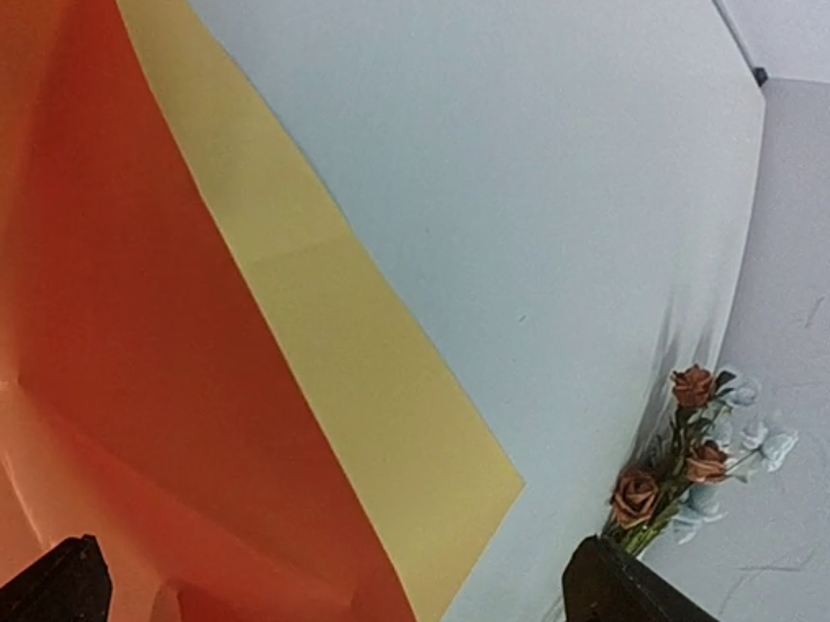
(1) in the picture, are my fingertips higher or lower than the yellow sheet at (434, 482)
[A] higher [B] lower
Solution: B
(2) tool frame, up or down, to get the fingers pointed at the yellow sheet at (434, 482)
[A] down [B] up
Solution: A
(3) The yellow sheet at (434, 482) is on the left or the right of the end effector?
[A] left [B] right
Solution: B
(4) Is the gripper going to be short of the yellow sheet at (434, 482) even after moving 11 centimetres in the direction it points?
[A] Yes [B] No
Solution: A
